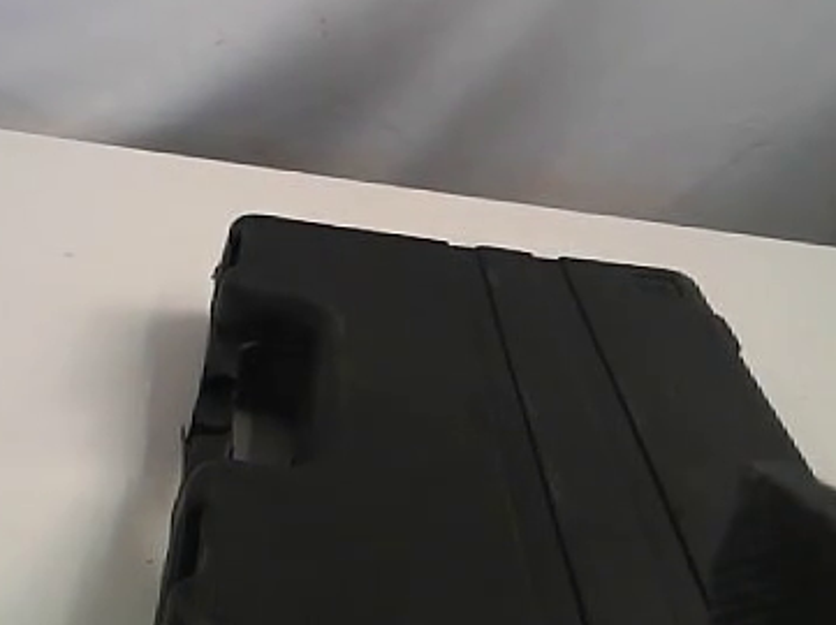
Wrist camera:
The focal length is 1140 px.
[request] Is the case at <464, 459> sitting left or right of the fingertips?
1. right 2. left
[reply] 1
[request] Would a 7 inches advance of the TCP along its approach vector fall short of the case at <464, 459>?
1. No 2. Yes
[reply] 2
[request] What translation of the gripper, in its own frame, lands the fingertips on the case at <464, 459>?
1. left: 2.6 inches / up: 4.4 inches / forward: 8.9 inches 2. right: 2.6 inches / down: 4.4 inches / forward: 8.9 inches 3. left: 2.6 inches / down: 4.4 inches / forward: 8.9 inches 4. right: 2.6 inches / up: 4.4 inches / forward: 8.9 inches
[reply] 2
